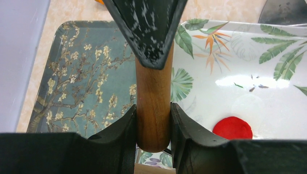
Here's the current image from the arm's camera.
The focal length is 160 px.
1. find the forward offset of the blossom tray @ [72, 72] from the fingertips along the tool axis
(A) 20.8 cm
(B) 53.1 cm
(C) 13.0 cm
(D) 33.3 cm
(A) 20.8 cm
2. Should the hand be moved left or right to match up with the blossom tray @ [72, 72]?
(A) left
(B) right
(A) left
